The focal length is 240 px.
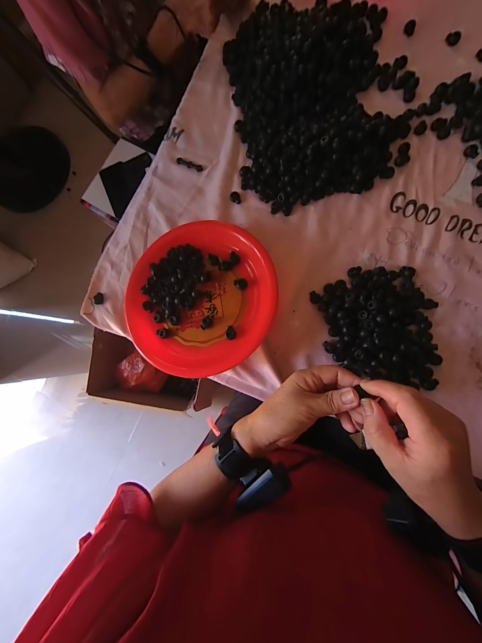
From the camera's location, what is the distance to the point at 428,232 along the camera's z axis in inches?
15.66

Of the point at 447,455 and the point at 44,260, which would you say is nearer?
the point at 447,455

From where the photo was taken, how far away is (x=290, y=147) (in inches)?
15.97

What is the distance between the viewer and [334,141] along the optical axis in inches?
15.28

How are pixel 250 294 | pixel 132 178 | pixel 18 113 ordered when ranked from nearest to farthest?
pixel 250 294 < pixel 132 178 < pixel 18 113

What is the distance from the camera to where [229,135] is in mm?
458

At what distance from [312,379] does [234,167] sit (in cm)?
41.0

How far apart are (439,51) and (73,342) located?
1861 millimetres

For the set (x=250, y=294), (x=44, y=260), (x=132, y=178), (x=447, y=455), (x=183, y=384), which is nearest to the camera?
(x=447, y=455)

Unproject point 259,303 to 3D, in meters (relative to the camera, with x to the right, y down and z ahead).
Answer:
(0.030, -0.028, 0.385)

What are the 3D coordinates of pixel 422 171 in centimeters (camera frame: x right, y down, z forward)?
(31.2, -25.9, 41.1)

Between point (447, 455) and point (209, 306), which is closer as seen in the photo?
point (447, 455)

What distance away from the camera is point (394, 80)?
0.426 m

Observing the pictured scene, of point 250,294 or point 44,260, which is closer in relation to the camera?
point 250,294

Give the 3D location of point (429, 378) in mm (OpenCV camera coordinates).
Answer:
(290, 87, 368)

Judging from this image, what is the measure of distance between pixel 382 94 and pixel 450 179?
0.200 meters

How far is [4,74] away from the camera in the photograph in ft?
3.149

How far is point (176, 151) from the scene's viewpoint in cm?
46.9

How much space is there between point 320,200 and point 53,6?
1.848 ft

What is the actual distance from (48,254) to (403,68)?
1.585m

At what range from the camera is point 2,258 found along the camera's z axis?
2.928ft

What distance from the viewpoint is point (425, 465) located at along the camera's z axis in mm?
204

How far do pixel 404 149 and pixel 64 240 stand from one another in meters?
1.542
